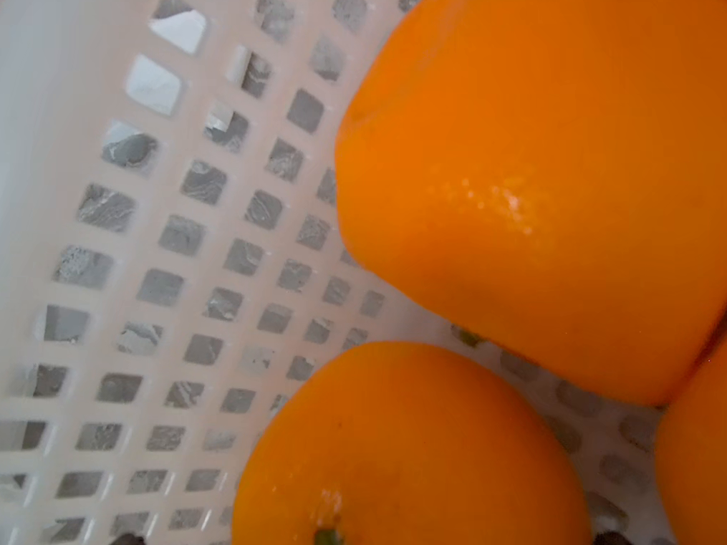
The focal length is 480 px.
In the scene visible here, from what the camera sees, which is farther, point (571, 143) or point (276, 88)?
point (276, 88)

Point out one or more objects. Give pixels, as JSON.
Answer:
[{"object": "orange", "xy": [411, 518]}]

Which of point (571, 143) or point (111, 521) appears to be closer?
point (571, 143)

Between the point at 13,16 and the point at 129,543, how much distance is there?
87 millimetres

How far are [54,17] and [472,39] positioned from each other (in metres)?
0.07

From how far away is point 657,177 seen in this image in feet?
0.21

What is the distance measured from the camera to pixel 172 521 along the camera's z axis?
0.13 m

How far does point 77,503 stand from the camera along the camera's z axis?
115 millimetres

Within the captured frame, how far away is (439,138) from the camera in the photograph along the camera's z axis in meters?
0.07

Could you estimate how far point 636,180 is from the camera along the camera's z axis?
0.06 m

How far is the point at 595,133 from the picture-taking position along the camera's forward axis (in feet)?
0.21

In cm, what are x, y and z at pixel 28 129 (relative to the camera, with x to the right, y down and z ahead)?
(-5.7, -2.2, 8.3)

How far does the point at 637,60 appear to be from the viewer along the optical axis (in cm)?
6.4

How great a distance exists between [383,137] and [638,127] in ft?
0.12

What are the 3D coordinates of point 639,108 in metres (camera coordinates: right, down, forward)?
(0.037, -0.020, 0.063)

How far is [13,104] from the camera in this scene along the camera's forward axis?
0.08 m

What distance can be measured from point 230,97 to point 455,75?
0.05 metres
